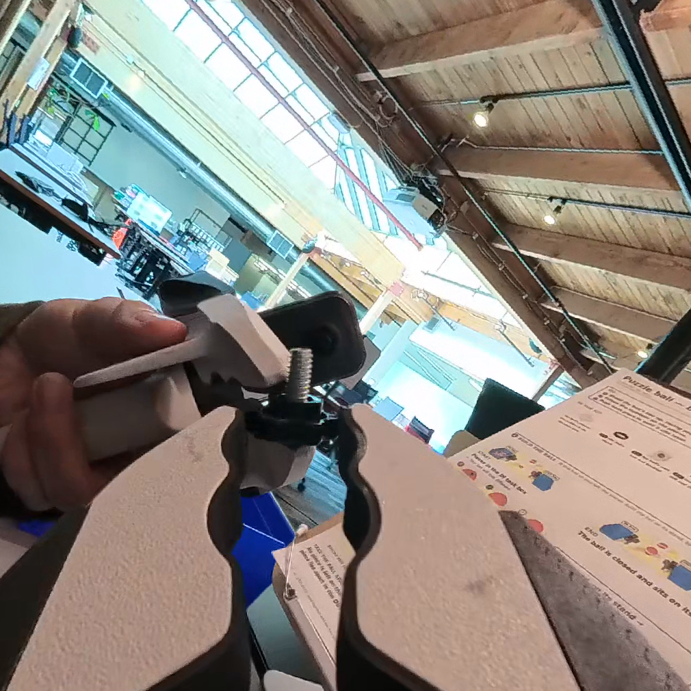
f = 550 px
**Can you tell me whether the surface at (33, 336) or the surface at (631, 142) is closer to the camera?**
surface at (33, 336)

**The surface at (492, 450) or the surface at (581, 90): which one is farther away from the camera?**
surface at (581, 90)

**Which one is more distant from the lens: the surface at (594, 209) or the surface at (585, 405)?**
surface at (594, 209)

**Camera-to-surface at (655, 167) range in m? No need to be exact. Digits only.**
4.3

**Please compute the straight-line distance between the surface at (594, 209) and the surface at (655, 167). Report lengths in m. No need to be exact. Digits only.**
1.2

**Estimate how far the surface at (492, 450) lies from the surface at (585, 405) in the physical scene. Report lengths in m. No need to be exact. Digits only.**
0.1

